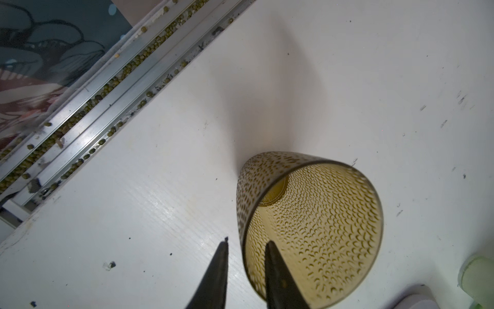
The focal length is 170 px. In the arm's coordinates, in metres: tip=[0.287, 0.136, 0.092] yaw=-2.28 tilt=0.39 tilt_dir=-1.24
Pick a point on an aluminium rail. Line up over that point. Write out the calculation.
Aluminium rail: pixel (80, 107)
Where the gripper would land: (244, 251)
Offset right in the image ≈ -0.148 m
Offset up in the image ≈ 0.081 m
Image right, in the arm's axes = (cos(yaw), sin(yaw)) = (cos(-2.28), sin(-2.28)) = (-0.651, -0.759)
Image up, in the arm's axes = (-sin(yaw), cos(yaw)) = (0.759, -0.651)
Move = offset right × image right + offset up × image up = -0.148 × (-0.651, -0.759) + 0.081 × (0.759, -0.651) = (0.158, 0.060) m
New position = tip + move = (0.287, 0.136) + (0.158, 0.060) = (0.445, 0.196) m
Length of the move = √(0.158² + 0.060²) = 0.169 m
Lined up before the move (within 0.02 m)? 0.169 ≥ 0.02, so no
